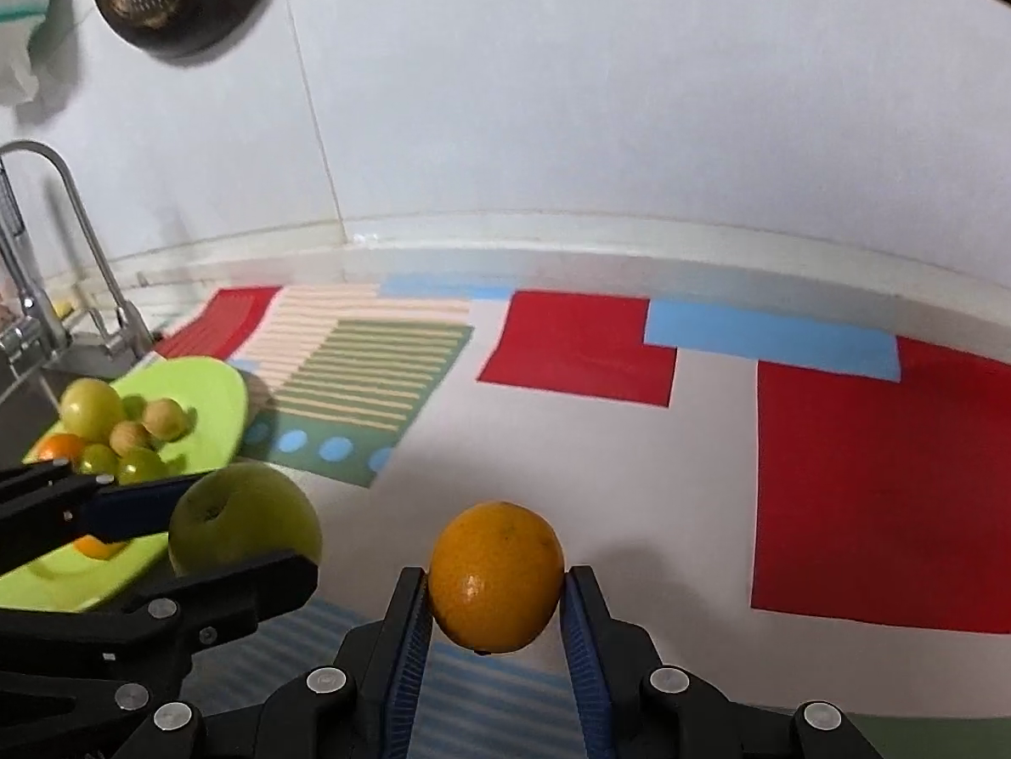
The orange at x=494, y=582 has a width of 3 cm.
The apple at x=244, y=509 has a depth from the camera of 13 cm.
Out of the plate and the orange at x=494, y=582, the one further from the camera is the plate.
